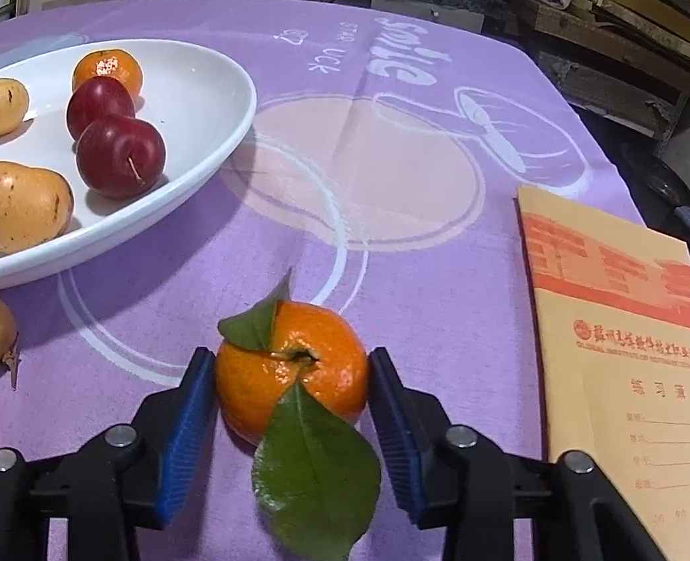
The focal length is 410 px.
> Let me know whether the spot at 69,262 is farther from the camera than 70 millimeters.
Yes
> Estimate depth: the spot at 241,509. I need it in millimetres. No need to be exact. Number only.
110
> What's the z-distance of the spot at 37,148 from the camera, in millimetres? No need to be exact. Number only.
189
> Can you tell how far the spot at 54,152 is from the camera, in millimetres? No need to be exact. Number only.
188
> Need depth of the spot at 423,482 from the camera. I need it in millimetres. No need to be exact. Number only.
70
> From where this photo was taken, how far away is the spot at 310,488, in millimetres? No need to be exact. Number only.
84
> How far back from the lens is the spot at 123,166, in millimetres? No need to be exact. Number only.
147
